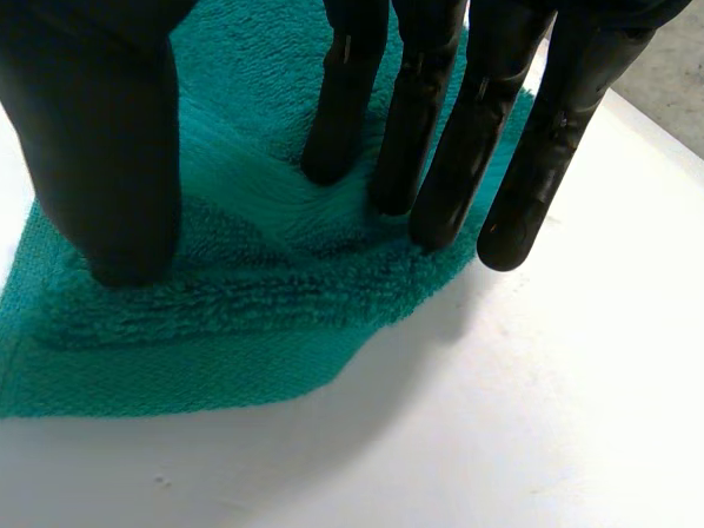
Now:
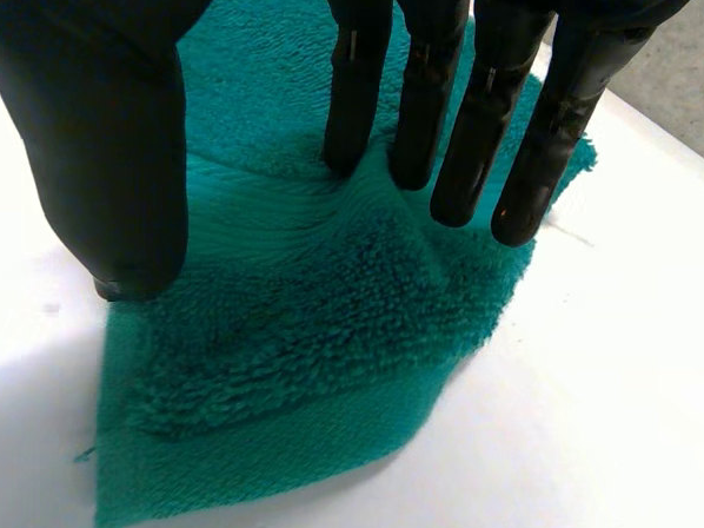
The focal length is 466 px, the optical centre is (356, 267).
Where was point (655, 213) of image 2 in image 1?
[621, 193]
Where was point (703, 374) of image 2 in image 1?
[653, 349]
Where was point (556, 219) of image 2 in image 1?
hidden
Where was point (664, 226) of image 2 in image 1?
[629, 205]
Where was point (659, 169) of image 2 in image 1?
[631, 150]
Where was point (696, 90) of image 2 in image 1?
[673, 72]
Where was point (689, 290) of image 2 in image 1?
[648, 268]
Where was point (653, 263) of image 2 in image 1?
[614, 241]
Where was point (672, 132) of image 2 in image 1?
[649, 115]
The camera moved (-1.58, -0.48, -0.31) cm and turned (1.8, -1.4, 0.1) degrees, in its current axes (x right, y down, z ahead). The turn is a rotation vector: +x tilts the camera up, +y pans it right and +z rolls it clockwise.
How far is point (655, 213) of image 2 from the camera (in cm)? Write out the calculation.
Match in image 1: (621, 193)
Lens distortion: small
Corrected for the turn = (621, 193) rotated by (-1.8, 1.4, -0.1) degrees = (635, 207)
Shift in x = 635 − 655 = -20 px
Pixels from centre = 635 − 356 = 279 px
Depth = (focal length × move right − pixels from centre × move ahead) / shift = (466 × (-1.58) − 279 × (-0.31)) / (-20) = (-736.28 − (-86.49)) / (-20) = -649.79 / (-20) = 32.5 cm
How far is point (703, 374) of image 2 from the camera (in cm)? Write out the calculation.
Match in image 1: (653, 349)
Lens distortion: small
Corrected for the turn = (653, 349) rotated by (-1.8, 1.4, -0.1) degrees = (671, 365)
Shift in x = 671 − 703 = -32 px
Pixels from centre = 671 − 356 = 315 px
Depth = (focal length × move right − pixels from centre × move ahead) / shift = (466 × (-1.58) − 315 × (-0.31)) / (-32) = (-736.28 − (-97.65)) / (-32) = -638.63 / (-32) = 20.0 cm
